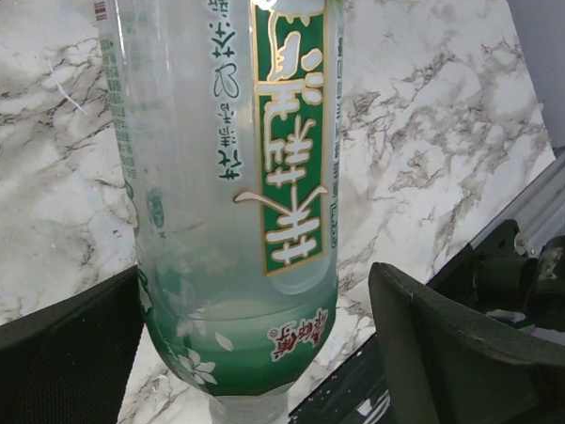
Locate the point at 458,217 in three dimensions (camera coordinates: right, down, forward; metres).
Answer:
(0.209, 0.007, 0.484)

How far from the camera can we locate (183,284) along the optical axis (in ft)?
0.335

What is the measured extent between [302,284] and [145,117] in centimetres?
5.8

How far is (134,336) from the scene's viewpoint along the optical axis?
131mm

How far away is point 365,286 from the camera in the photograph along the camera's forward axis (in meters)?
0.404

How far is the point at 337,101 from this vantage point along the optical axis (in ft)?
0.344

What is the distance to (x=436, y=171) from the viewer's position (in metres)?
0.468

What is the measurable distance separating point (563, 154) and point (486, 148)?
0.201 m

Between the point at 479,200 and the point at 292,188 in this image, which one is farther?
the point at 479,200

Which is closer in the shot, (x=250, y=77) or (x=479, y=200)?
(x=250, y=77)

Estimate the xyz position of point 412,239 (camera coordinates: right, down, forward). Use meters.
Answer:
(0.140, 0.030, 0.441)

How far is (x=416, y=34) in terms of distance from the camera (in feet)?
1.512

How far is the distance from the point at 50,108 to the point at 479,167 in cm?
46.9

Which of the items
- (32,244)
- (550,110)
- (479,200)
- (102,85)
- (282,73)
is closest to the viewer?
(282,73)

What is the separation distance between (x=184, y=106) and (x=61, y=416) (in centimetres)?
7.1

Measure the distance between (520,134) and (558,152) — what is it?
116 mm

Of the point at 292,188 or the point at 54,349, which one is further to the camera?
the point at 292,188

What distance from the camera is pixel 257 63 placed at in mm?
89

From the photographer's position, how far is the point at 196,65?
0.087m

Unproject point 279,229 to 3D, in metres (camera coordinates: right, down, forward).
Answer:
(-0.001, 0.005, 0.103)

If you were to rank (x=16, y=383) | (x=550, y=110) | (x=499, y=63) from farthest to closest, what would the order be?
1. (x=550, y=110)
2. (x=499, y=63)
3. (x=16, y=383)

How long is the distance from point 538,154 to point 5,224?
642mm

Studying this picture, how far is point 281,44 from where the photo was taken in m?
0.091
